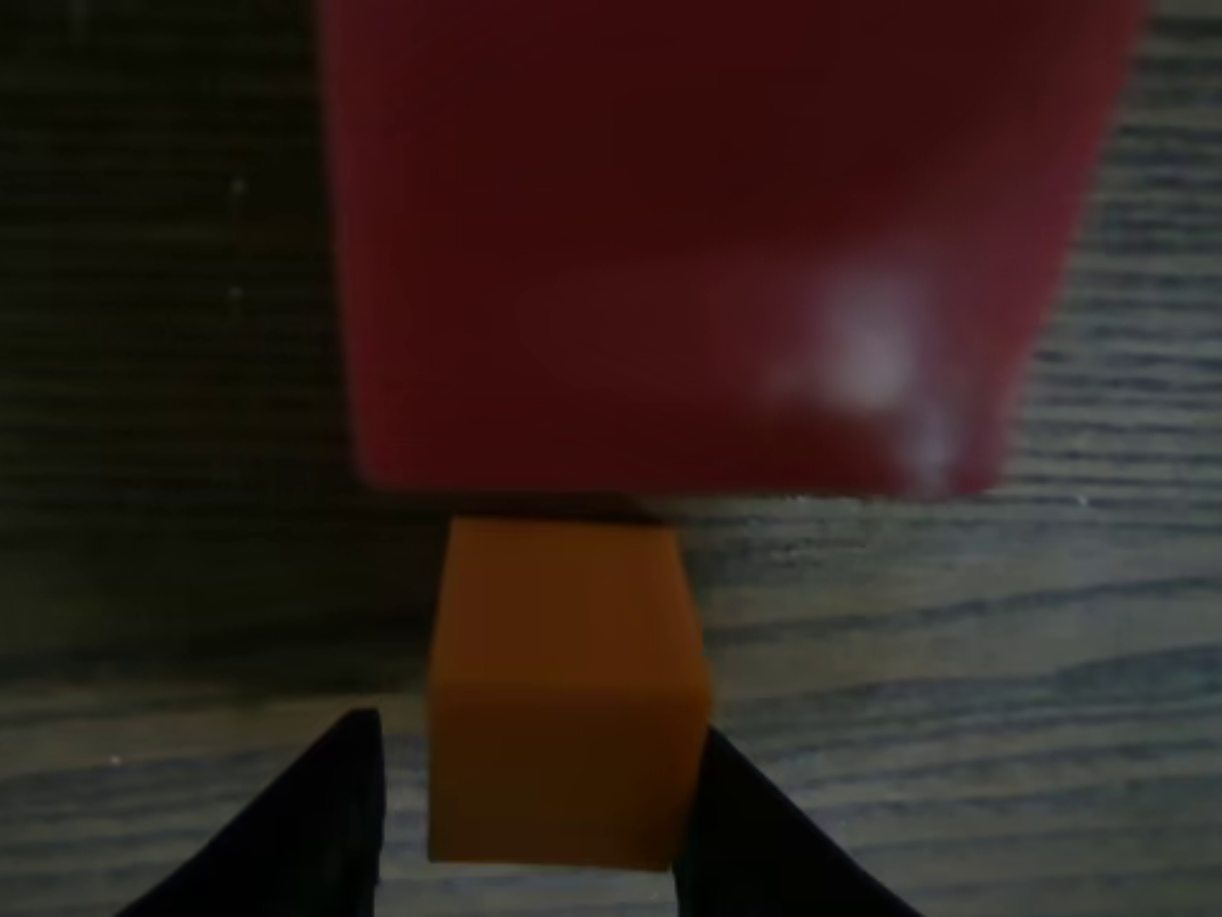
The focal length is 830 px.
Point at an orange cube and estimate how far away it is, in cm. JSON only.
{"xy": [571, 678], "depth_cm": 7.7}
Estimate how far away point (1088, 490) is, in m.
0.092
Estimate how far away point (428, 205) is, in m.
0.072
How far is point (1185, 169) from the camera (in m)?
0.076
